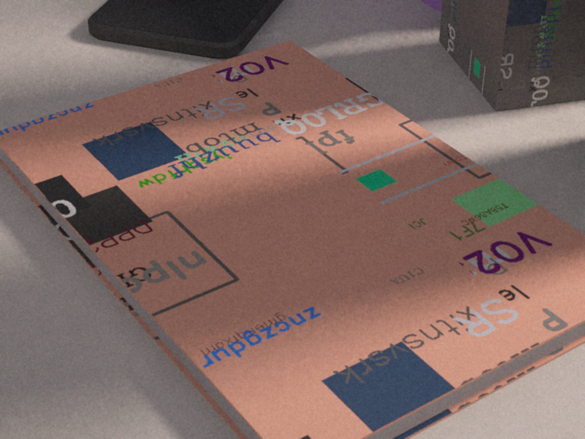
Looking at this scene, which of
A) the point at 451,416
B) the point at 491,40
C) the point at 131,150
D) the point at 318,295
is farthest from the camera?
the point at 491,40

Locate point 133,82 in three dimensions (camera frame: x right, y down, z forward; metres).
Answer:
(-0.070, -0.060, 0.492)

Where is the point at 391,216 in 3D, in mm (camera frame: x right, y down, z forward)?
(35, -1, 391)

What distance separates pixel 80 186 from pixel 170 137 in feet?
0.15

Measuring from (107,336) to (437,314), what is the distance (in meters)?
0.10

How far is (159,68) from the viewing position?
0.50 m

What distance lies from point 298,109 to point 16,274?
0.14 metres

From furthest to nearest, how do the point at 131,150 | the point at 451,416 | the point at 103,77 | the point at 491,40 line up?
the point at 103,77
the point at 491,40
the point at 131,150
the point at 451,416

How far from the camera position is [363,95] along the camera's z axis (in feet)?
1.51

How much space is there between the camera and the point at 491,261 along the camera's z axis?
1.216ft

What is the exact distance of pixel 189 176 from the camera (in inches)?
16.21

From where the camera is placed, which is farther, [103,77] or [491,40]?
[103,77]

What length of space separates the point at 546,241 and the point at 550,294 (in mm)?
29

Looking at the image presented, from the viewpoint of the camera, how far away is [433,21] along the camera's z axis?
542mm

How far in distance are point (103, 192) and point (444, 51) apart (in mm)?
191

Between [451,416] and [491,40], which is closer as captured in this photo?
[451,416]

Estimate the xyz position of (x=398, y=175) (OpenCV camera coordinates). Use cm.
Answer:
(3.9, -1.6, 41.3)

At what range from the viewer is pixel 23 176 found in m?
0.42

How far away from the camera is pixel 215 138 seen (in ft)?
1.42

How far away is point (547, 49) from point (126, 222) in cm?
19.1

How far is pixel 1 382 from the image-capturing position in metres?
0.34

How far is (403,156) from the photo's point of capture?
42.3 cm

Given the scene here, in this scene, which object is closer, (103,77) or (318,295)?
(318,295)
